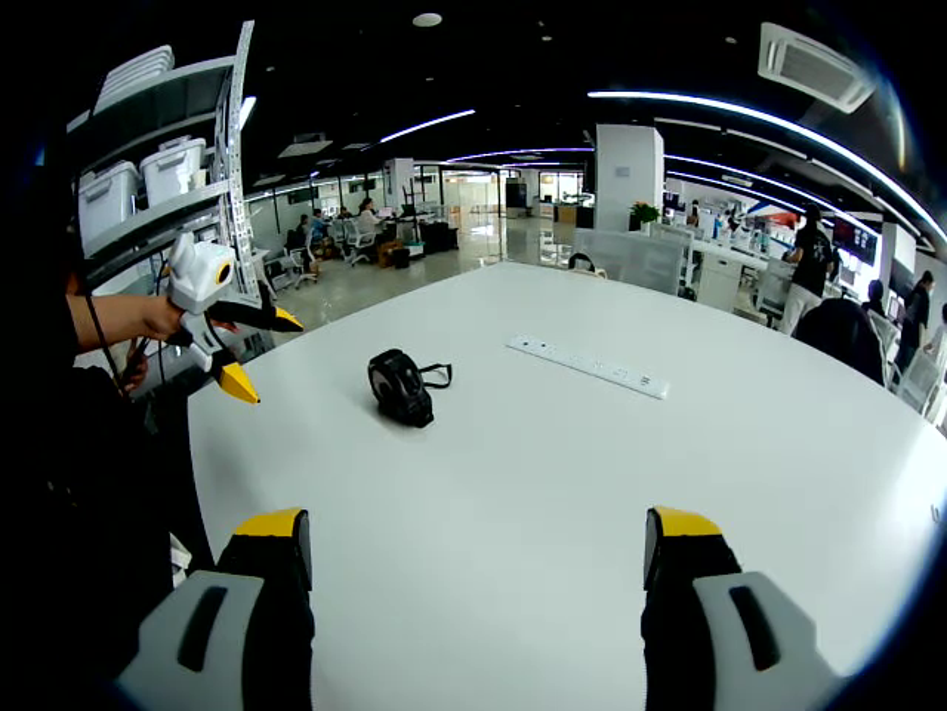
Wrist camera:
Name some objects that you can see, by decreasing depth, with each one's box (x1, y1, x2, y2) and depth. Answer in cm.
white office chair: [327, 219, 345, 249], 489.9 cm
white office chair: [342, 219, 374, 267], 464.6 cm
white office chair: [283, 233, 318, 289], 406.7 cm
green potted plant: [629, 201, 660, 231], 287.3 cm
white cabinet: [697, 253, 743, 313], 227.9 cm
white office chair: [574, 228, 687, 296], 99.9 cm
white ruler: [506, 336, 669, 400], 47.8 cm
black tape measure: [368, 348, 453, 428], 38.1 cm

